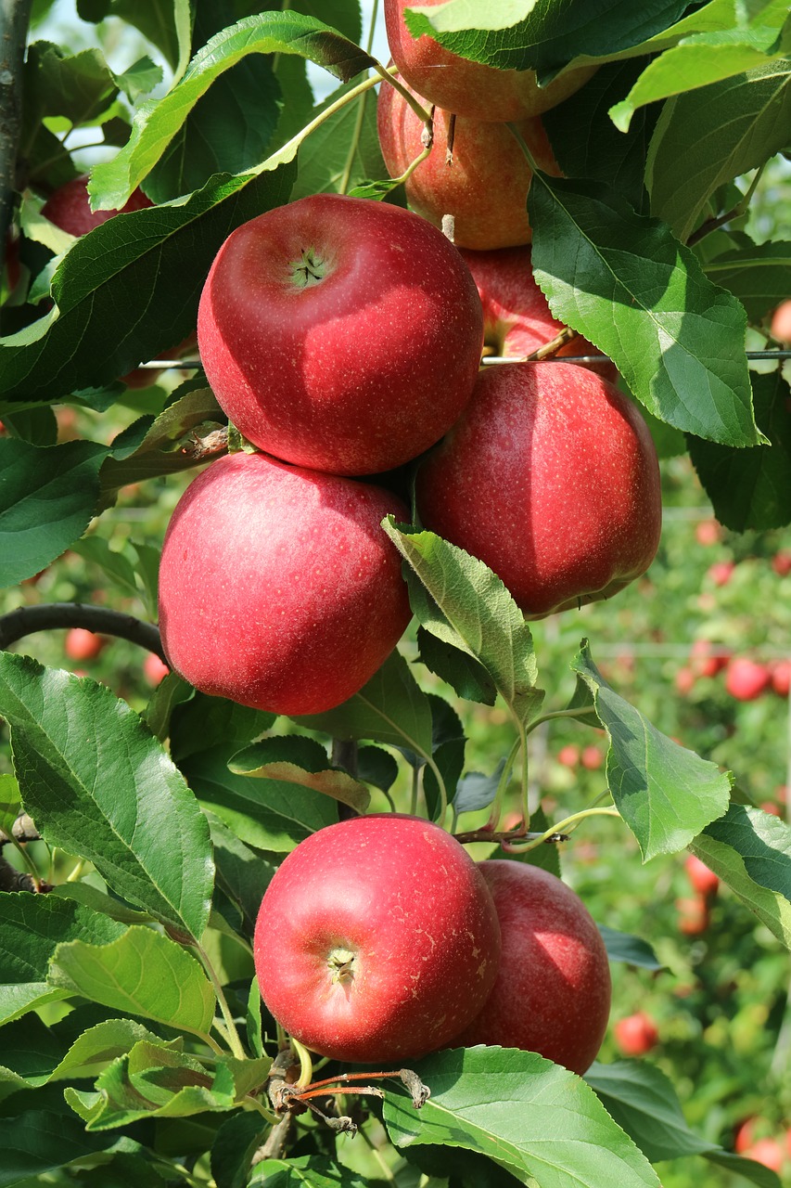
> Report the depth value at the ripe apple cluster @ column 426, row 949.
48.1 cm
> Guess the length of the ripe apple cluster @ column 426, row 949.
10.1 cm
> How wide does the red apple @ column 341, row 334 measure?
7.9 cm
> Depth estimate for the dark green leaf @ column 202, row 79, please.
47.5 cm
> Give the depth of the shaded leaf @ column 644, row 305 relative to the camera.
51.3 cm
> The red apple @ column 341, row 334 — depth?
48.9 cm
